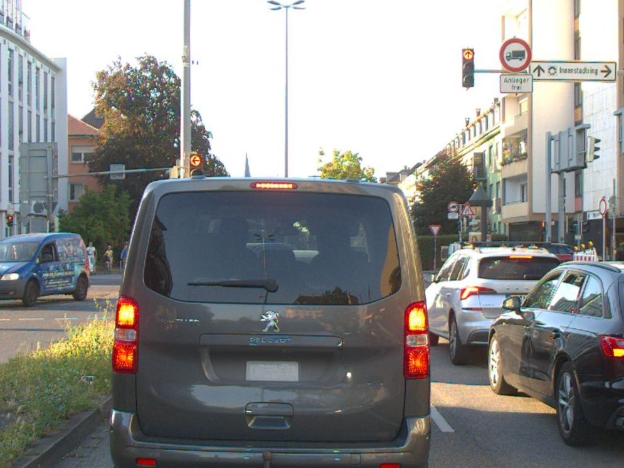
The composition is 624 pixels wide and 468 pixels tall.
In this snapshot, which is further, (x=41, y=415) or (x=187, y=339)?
(x=41, y=415)

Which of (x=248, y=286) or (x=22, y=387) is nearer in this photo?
(x=248, y=286)

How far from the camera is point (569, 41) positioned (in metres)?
67.3

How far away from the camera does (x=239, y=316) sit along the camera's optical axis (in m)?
5.47

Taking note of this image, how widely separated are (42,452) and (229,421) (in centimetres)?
202

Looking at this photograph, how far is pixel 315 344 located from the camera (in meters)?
5.48

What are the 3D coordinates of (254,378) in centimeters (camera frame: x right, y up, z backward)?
(-31, -75, -549)

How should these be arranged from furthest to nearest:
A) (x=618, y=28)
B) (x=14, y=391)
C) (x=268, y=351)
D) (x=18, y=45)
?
(x=18, y=45), (x=618, y=28), (x=14, y=391), (x=268, y=351)

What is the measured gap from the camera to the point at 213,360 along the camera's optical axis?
18.1 feet

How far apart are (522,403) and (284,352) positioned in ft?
17.3

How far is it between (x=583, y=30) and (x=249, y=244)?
63615 mm

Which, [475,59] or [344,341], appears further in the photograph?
[475,59]

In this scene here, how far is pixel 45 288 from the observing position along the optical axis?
2636 centimetres

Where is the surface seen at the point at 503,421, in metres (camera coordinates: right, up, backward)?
(1.73, -1.61, -9.11)

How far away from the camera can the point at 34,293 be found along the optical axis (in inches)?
1013

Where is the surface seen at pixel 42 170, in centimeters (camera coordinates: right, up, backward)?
(-1477, 333, -5552)

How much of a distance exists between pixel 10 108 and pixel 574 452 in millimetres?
69349

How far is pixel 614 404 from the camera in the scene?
740cm

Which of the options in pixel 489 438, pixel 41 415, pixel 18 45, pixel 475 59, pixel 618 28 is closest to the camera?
pixel 41 415

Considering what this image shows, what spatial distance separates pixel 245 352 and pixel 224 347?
119 mm

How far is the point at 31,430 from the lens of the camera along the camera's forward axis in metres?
7.50

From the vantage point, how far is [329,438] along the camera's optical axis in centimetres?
545

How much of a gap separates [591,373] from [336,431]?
2921 millimetres
